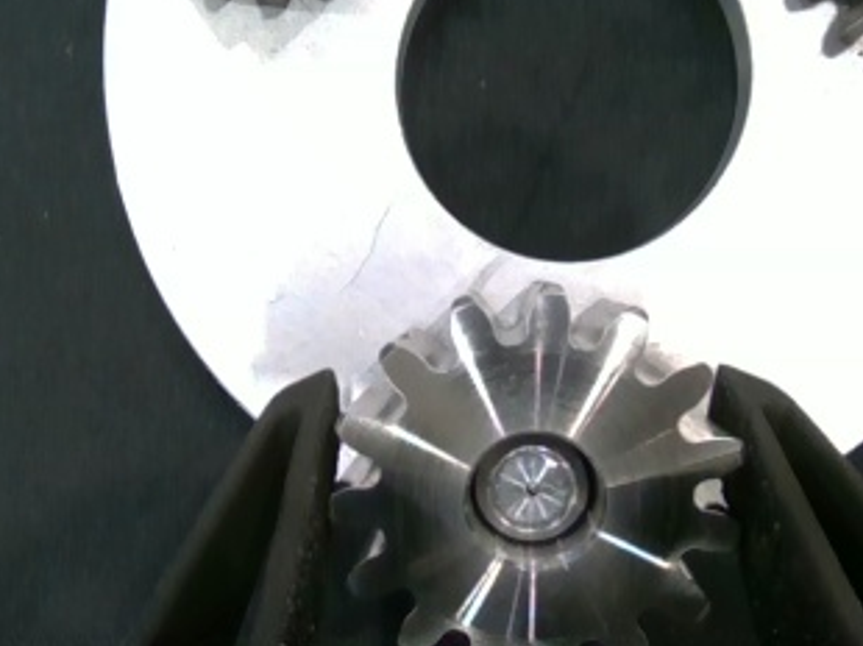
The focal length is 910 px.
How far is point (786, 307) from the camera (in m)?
0.13
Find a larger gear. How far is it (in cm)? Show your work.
Pixel: (541, 444)
Edge pixels: (360, 459), (725, 519)
Size in pixels = √((725 − 360)² + (519 − 459)²) = 370 px
Physical size ≈ 4.4 cm
Distance = focal length × physical size ÷ size in pixels = 910 × 4.4 ÷ 370 = 10.8 cm
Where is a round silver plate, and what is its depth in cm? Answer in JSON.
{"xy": [819, 282], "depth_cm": 13.0}
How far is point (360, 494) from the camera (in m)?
0.12
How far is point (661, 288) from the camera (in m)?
0.13
